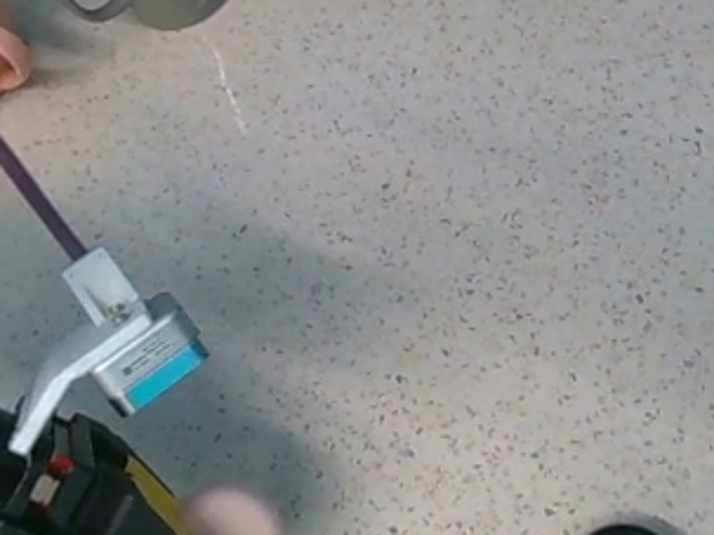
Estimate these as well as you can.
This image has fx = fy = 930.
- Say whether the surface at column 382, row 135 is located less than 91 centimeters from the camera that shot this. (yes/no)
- yes
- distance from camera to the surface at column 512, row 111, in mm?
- About 524 millimeters.
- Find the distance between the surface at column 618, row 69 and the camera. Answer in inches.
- Somewhere near 20.5 inches.
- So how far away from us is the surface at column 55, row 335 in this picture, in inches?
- It's 20.8 inches away.
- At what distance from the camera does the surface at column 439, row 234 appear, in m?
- I'd estimate 0.496 meters.
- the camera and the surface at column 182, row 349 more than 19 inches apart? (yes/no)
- no
